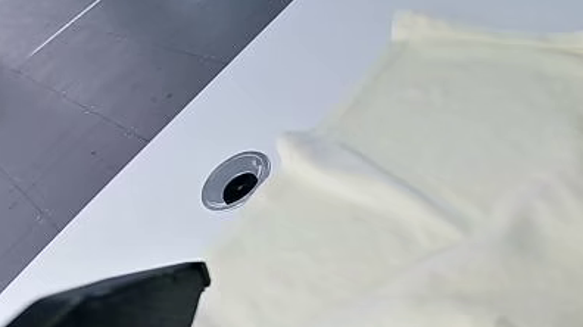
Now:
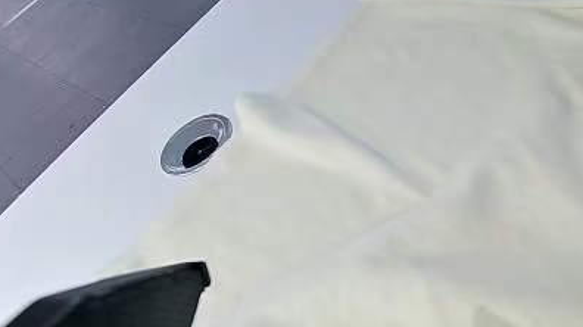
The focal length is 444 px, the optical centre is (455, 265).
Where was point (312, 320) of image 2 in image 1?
out of view
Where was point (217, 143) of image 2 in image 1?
[256, 180]
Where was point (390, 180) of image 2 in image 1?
[430, 218]
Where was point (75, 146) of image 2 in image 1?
[117, 182]
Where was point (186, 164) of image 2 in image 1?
[227, 200]
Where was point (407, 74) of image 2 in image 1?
[441, 114]
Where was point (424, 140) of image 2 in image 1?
[462, 179]
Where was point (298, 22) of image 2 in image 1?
[332, 63]
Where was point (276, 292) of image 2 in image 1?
out of view
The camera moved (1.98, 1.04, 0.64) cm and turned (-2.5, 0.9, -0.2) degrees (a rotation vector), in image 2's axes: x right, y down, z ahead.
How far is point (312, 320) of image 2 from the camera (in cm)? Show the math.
In image 1: out of view, so can't triangulate
Depth ≈ 23.7 cm
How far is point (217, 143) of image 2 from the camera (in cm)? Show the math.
In image 1: (256, 180)
Lens distortion: small
Without the rotation = (256, 180) rotated by (2.5, -0.9, 0.2) degrees = (246, 158)
Parallax in x = 246 - 217 = 29 px
Pixels from centre = 246 - 455 = -209 px
Depth = (focal length · move right - pixels from centre · move ahead) / parallax = (444 · 1.98 - (-209) · 0.64) / 29 = (879.12 - (-133.76)) / 29 = 1012.88 / 29 = 34.9 cm
